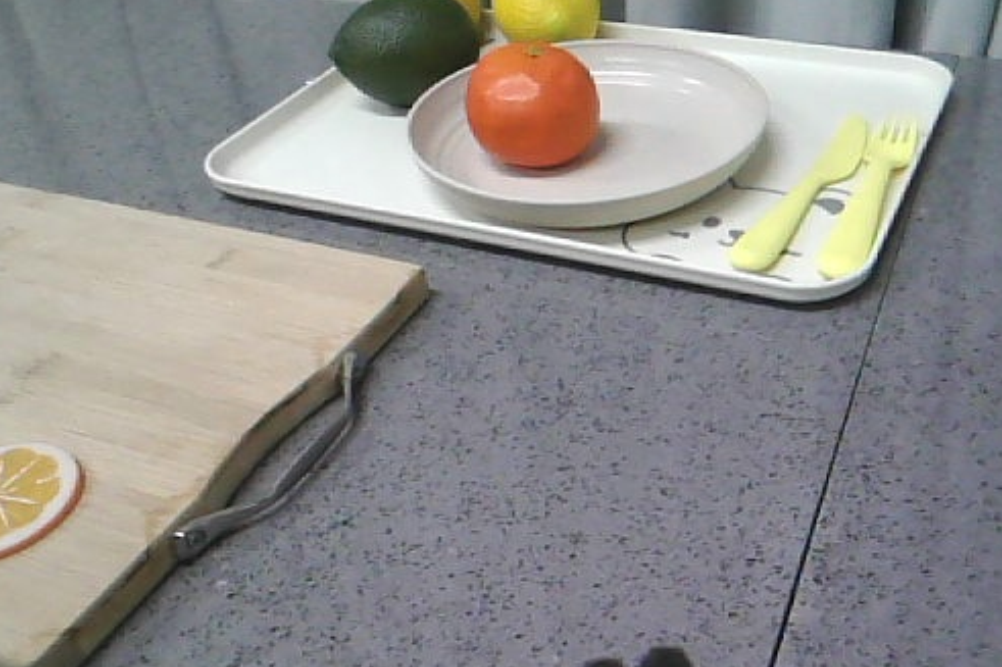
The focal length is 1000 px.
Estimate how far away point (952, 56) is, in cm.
65.5
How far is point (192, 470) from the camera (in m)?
0.38
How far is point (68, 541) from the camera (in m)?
0.35
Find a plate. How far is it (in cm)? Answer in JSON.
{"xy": [682, 117], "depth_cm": 59.6}
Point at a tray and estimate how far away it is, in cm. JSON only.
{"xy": [329, 151], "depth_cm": 58.7}
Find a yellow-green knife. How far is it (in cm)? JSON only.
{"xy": [764, 243], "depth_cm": 48.3}
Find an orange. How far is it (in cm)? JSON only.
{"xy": [533, 92], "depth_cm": 51.5}
